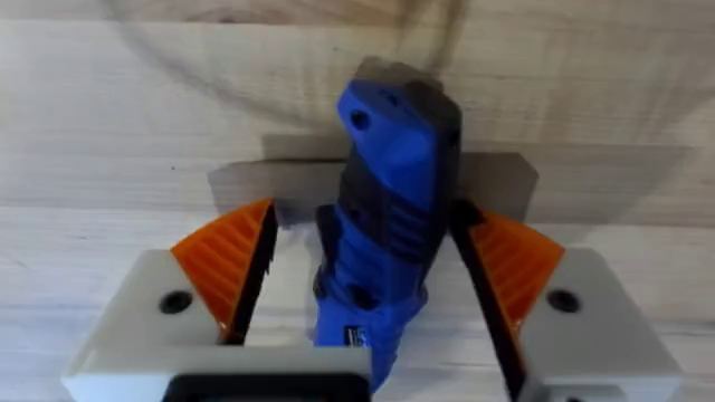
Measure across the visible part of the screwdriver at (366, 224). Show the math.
True span ≈ 5.5 cm
Endpoints: (316, 214), (442, 239)
Span in the image = √((442 − 316)² + (239 − 214)²) = 128 px
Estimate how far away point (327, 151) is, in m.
0.179
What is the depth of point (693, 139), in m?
0.168
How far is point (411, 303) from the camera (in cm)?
20.5
